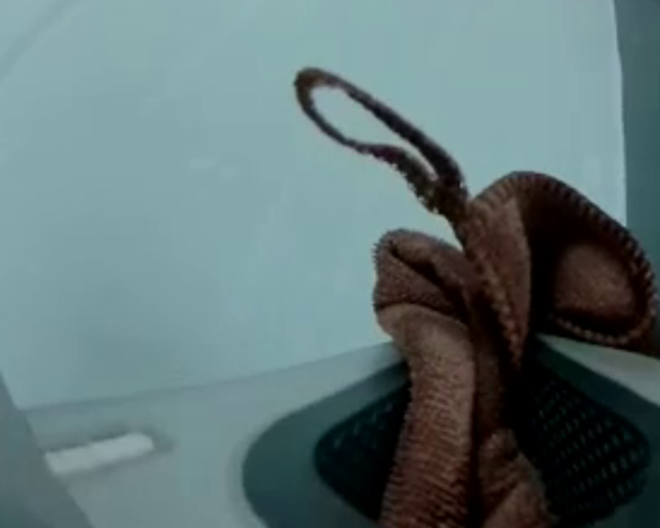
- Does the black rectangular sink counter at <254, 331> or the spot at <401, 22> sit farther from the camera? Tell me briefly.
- I can't see the black rectangular sink counter here.
- What distance separates the spot at <564, 271> from the camera? Tell me briefly.
- 8.1 centimeters, roughly.
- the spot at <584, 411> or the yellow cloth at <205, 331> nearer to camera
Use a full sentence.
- I can't tell, because I don't see any yellow cloth.
- Any cloth in view?
- Yes.
- Please verify whether the lens is less than 30 centimeters from the spot at <511, 100>.
- Yes.
